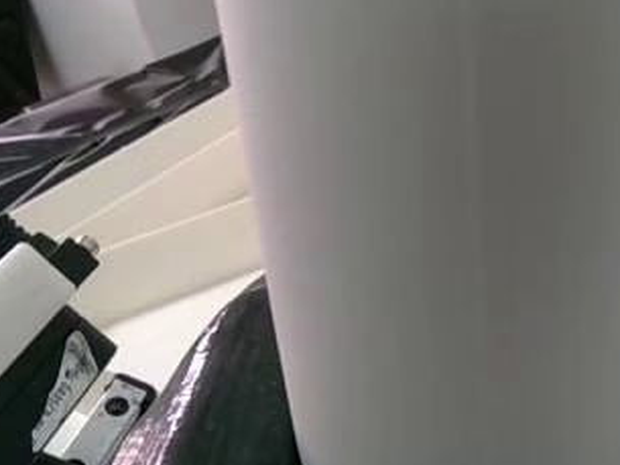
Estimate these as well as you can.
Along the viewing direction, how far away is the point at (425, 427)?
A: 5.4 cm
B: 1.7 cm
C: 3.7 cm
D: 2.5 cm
A: 5.4 cm
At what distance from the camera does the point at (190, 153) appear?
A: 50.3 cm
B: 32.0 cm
A: 50.3 cm
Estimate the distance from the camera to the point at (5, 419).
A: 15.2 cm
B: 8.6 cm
A: 15.2 cm
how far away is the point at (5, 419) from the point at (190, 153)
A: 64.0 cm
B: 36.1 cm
B: 36.1 cm
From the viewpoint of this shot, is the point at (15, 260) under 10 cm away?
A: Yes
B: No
B: No
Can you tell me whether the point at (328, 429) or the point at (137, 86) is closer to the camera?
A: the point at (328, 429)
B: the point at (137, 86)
A: the point at (328, 429)
